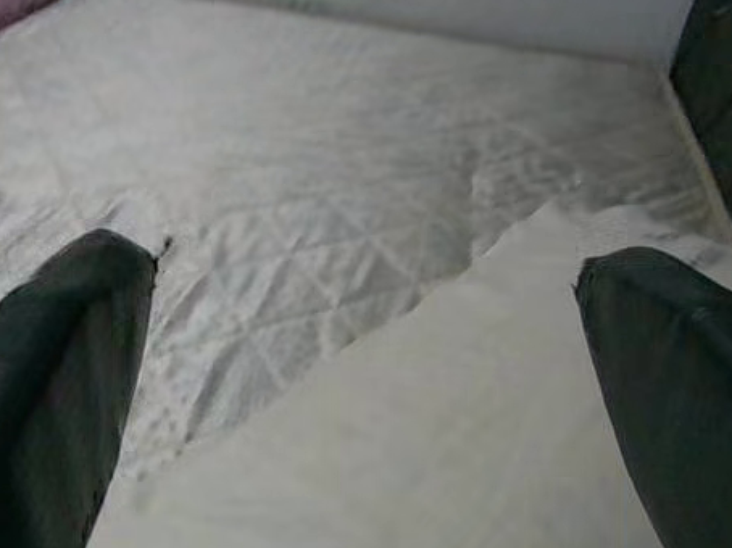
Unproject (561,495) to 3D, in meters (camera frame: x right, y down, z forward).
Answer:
(0.094, 0.107, 0.332)

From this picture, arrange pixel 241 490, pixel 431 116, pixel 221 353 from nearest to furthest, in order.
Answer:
pixel 241 490 < pixel 221 353 < pixel 431 116

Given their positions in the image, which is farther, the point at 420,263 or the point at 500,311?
the point at 420,263

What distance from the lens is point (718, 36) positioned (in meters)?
1.031

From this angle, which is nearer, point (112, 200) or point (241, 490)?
point (241, 490)

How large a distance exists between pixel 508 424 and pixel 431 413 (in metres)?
0.042

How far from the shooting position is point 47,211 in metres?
0.735

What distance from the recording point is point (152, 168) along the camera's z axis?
832 millimetres

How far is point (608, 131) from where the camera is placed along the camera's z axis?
3.400ft

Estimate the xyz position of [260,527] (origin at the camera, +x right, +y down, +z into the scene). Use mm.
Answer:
(-52, 124, 327)

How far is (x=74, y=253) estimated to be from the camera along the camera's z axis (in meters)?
0.084

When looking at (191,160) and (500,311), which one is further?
(191,160)

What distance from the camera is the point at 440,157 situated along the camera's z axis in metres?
0.929

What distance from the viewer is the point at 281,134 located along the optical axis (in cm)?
93.5

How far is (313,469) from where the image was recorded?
0.354 m

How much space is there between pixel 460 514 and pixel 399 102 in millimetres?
831

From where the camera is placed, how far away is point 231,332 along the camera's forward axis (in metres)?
0.620

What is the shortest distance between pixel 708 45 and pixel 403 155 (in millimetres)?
542

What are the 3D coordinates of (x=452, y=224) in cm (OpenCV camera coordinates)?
(10.2, -5.9, 79.9)

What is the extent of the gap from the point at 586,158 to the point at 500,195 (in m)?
0.183

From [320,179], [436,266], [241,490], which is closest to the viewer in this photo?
[241,490]

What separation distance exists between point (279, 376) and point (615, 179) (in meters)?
0.579

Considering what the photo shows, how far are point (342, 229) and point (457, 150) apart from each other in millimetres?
268
